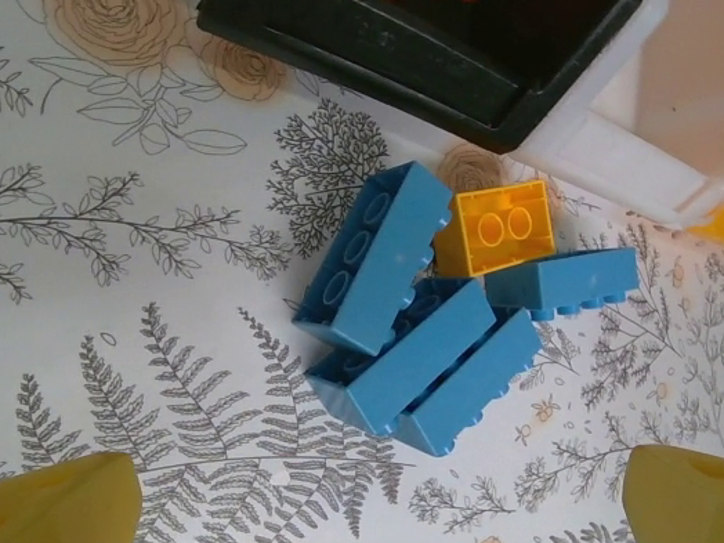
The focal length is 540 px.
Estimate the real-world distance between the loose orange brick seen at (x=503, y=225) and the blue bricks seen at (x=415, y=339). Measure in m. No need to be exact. 0.07 meters.
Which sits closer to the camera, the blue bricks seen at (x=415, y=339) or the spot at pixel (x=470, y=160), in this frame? The blue bricks seen at (x=415, y=339).
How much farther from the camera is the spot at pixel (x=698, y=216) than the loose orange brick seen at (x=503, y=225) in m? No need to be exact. 0.04 meters.
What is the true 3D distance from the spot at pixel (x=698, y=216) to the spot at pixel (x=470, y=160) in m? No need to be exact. 0.12 meters.
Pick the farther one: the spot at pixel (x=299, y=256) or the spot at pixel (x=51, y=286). The spot at pixel (x=299, y=256).
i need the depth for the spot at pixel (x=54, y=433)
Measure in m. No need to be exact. 0.15 meters.
